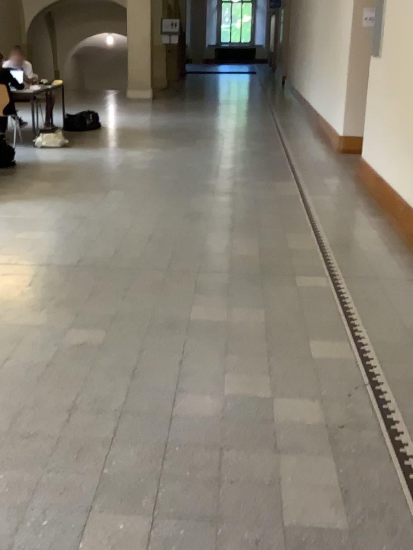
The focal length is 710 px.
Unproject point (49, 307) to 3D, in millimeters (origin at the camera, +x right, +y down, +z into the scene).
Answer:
(-876, 182, 3928)

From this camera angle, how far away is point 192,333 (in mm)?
3644

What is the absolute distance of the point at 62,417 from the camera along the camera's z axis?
281 centimetres

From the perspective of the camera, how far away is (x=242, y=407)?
294 centimetres

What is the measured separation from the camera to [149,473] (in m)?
2.46

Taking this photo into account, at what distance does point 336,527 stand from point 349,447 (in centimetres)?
47

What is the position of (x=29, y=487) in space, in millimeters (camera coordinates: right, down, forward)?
(-590, 708, 2365)

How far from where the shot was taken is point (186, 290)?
13.9ft

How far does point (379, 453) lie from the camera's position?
263cm

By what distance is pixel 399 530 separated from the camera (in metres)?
2.24

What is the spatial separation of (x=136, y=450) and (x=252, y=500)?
1.61 ft

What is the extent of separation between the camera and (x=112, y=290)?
4.22 metres

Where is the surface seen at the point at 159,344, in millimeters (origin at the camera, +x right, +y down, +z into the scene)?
(-234, 342, 3516)

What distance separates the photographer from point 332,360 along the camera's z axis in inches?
133
